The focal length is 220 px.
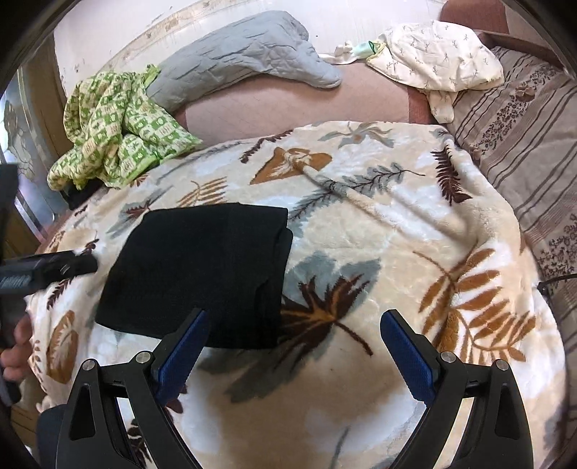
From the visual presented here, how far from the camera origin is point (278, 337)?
171mm

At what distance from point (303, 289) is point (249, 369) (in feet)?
0.28

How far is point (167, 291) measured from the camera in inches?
6.86

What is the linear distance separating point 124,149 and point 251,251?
574 mm

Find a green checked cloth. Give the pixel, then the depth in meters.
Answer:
[119,134], 0.426 meters

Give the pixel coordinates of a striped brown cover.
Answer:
(530, 144)

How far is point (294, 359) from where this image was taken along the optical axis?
0.508 ft

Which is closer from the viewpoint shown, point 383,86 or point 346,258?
point 346,258

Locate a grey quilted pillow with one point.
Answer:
(245,58)

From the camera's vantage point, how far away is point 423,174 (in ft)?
0.90

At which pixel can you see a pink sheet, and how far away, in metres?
(289, 105), 0.482 metres

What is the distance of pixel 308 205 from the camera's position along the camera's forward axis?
0.28 meters

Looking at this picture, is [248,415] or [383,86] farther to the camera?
[383,86]

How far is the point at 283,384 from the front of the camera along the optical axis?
141 mm

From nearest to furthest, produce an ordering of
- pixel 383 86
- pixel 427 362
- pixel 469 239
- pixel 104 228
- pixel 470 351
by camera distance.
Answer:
1. pixel 427 362
2. pixel 470 351
3. pixel 469 239
4. pixel 104 228
5. pixel 383 86

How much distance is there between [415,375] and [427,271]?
141mm

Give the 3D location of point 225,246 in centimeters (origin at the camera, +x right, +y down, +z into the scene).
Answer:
(-5.8, -0.2, 18.5)

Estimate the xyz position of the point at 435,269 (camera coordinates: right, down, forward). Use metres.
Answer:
(0.135, 0.019, 0.180)

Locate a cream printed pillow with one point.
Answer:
(440, 58)

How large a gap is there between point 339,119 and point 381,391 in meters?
0.56

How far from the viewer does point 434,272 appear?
0.584 ft

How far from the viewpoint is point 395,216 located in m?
0.23
